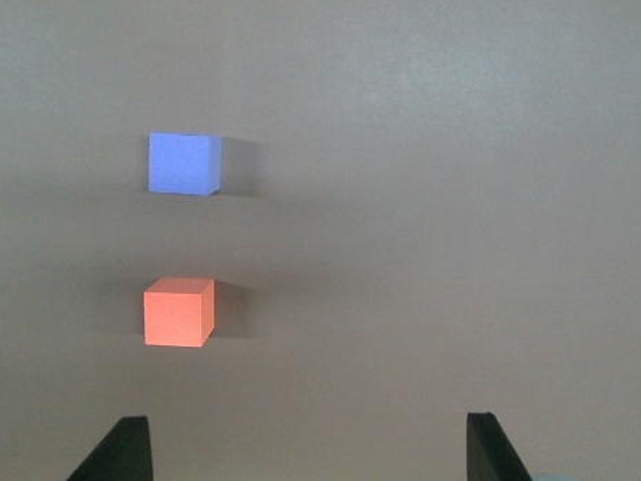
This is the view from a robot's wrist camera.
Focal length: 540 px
Would you say the orange block at pixel column 178, row 313 lies more than 300 mm from where the camera is?
1. No
2. Yes
2
What's the distance to the purple block at pixel column 185, row 164 from the camera position?
1. 549 mm
2. 371 mm
1
How much is the distance from the orange block at pixel column 178, row 313 to the purple block at pixel column 185, row 164?
1. 161 mm
2. 271 mm
1
What's the as-the-crow-flies distance from point column 605, row 449 to point column 608, row 469?
1. 13 mm
2. 28 mm
3. 136 mm
4. 62 mm
2
Okay, point column 544, row 42 versus point column 605, row 449: which one's closer to the camera?
1. point column 544, row 42
2. point column 605, row 449
1
